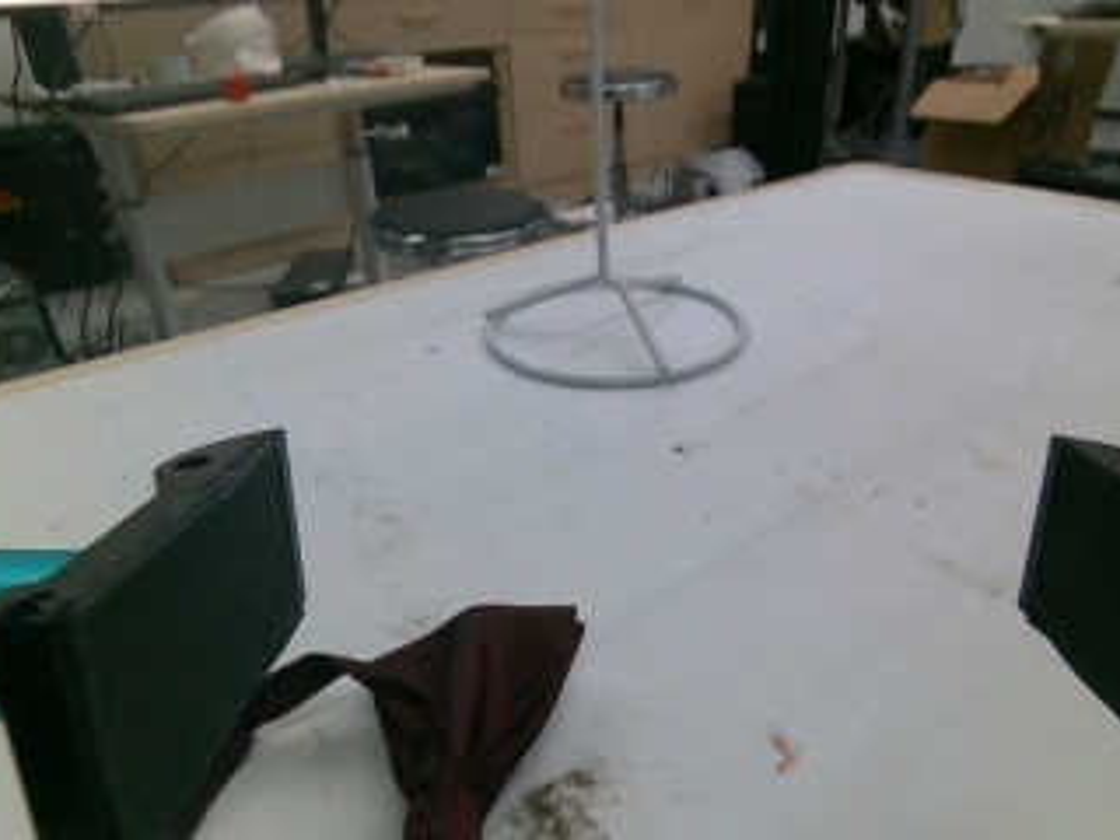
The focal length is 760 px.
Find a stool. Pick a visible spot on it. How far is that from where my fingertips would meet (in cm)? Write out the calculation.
Where the fingertips would meet: at (649, 470), depth ≈ 11.4 cm
Stool: at (453, 222), depth ≈ 130.7 cm
Forward = object depth - fingertip depth = 130.7 - 11.4 = 119.3 cm
Right of the fingertips ≈ -23.6 cm
Down from the fingertips ≈ -34.8 cm
Total distance = sqrt(forward^2 + right^2 + down^2) = sqrt(119.3^2 + (-23.6)^2 + (-34.8)^2) = 126.5 cm
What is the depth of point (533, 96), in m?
2.673
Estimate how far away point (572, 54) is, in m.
2.708
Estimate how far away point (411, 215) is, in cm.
136.0
